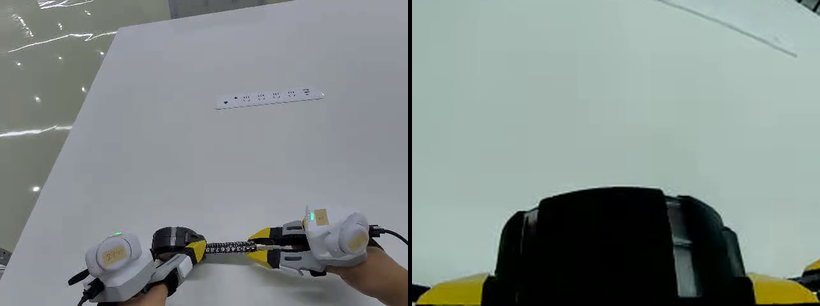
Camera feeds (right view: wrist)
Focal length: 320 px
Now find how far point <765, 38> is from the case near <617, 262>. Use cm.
47.0 centimeters

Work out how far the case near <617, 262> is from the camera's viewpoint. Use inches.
3.1 inches

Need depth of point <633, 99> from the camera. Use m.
0.248 meters

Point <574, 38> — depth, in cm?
27.6 centimeters

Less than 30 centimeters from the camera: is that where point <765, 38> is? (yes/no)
no

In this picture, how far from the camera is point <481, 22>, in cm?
25.3 centimeters

